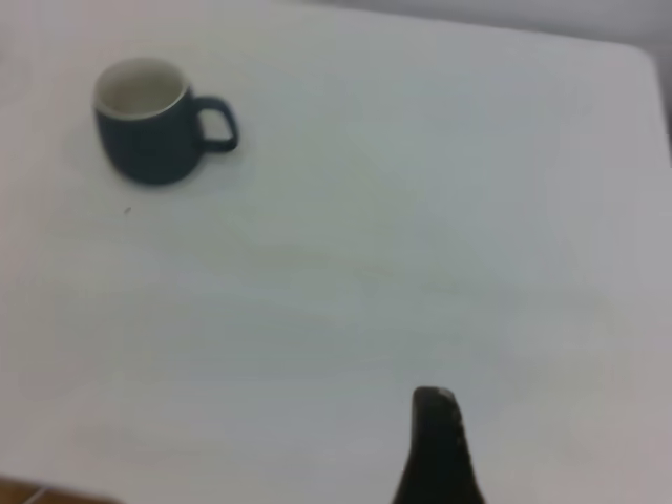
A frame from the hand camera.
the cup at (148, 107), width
0.098 metres, roughly.
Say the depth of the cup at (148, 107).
It's 0.574 metres away.
